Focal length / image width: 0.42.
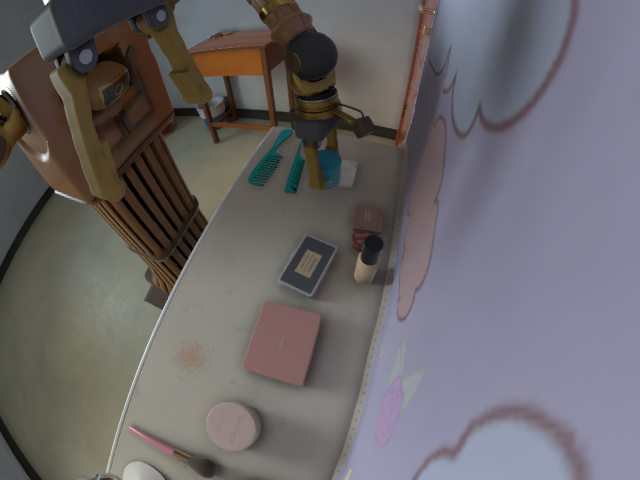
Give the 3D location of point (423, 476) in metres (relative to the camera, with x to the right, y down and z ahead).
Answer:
(0.043, 0.099, 0.074)

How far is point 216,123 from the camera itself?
1680 millimetres

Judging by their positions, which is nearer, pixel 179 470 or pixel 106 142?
pixel 106 142

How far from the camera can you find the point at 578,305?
40 mm

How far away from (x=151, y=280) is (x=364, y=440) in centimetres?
112.2

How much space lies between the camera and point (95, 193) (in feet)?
0.421

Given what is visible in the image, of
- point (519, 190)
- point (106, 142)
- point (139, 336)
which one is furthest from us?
point (139, 336)

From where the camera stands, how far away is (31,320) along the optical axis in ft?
3.406

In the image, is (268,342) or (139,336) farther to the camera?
(139,336)

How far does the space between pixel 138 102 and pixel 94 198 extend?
227 mm

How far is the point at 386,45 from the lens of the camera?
49.56 inches

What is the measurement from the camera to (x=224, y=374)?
0.354 meters

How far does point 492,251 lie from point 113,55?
0.677 meters

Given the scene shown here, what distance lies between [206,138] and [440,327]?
2190mm

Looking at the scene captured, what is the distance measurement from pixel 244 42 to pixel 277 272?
1405 mm

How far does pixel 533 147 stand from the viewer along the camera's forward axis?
7.1 centimetres

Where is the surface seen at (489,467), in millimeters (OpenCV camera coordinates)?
(47, 64, 44)

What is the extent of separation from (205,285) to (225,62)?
1.418 m

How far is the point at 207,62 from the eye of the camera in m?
1.256

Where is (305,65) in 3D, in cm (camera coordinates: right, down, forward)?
(-1.8, -21.8, 28.4)

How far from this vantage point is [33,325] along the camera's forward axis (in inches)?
40.23

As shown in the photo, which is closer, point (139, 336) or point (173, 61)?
point (173, 61)

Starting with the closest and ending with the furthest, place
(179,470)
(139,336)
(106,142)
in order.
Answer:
(106,142) < (179,470) < (139,336)
